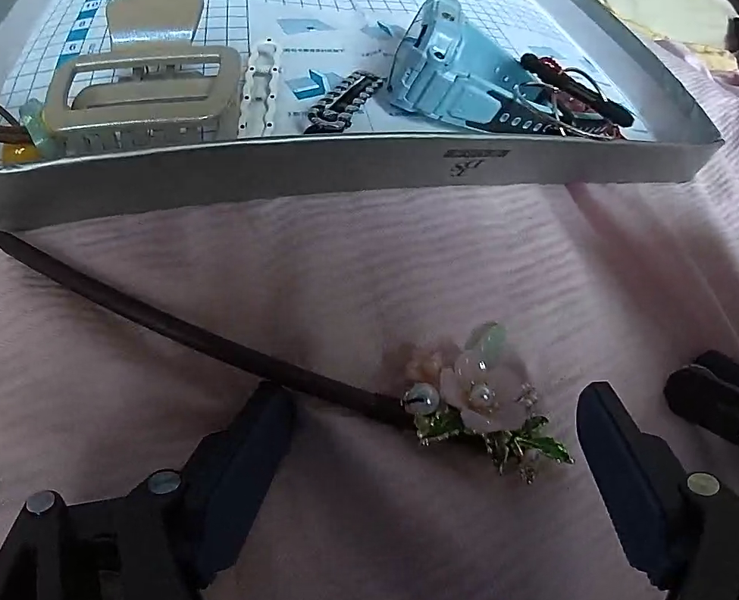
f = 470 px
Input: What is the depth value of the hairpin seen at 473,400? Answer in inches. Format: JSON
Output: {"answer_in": 4.6}
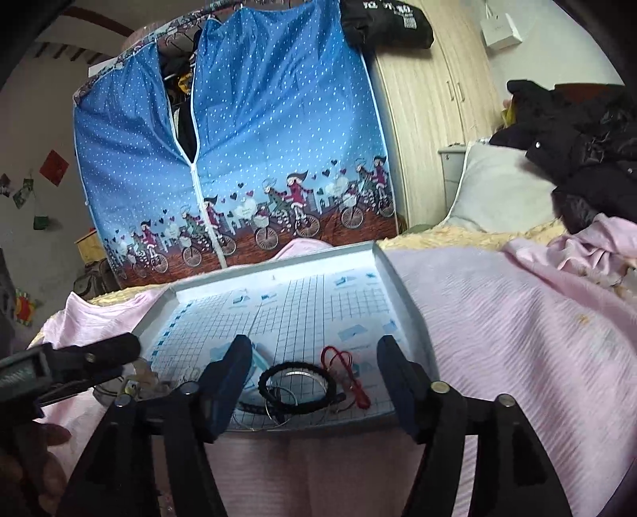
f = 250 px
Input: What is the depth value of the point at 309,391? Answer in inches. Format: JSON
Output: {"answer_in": 6.3}
